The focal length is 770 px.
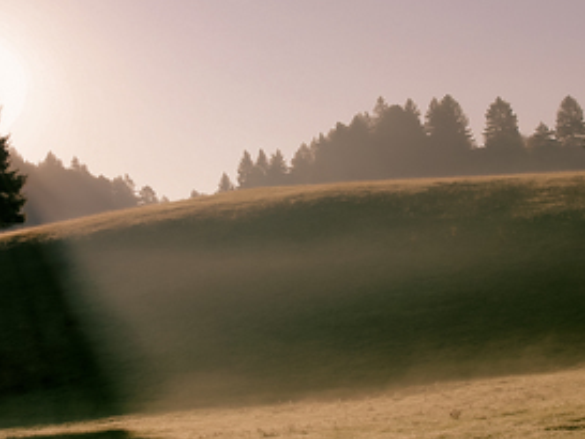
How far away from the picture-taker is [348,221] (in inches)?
2593

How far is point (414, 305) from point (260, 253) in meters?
17.3

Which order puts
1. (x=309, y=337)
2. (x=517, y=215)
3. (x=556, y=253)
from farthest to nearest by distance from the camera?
(x=517, y=215)
(x=556, y=253)
(x=309, y=337)

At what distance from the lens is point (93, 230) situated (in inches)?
2815

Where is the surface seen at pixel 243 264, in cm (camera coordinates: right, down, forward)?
(-386, 353, 5858)

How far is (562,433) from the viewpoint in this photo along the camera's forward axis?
1888 cm

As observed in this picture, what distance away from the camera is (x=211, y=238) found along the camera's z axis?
65.5 meters

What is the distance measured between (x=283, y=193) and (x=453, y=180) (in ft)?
53.3

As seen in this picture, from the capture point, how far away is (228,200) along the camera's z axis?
78475mm

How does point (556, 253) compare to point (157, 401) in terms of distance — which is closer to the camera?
point (157, 401)

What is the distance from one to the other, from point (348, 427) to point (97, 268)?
4117cm

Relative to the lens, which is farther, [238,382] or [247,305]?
[247,305]

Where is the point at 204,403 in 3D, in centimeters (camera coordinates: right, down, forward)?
(-409, 855, 3468)

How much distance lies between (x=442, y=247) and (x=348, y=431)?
3572cm

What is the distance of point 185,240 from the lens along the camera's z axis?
6549 centimetres

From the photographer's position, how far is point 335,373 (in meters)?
37.6

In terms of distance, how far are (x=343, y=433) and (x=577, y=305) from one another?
24.6 m

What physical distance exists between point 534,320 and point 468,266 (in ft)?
36.3

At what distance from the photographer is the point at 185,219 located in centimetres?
7131

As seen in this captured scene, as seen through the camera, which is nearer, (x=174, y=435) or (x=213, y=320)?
(x=174, y=435)

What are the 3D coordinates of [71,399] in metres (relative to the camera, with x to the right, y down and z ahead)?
(-11.39, 9.23, 37.79)

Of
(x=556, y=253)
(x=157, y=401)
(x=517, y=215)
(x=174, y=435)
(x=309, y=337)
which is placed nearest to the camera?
(x=174, y=435)

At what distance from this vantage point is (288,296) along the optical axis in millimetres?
51094
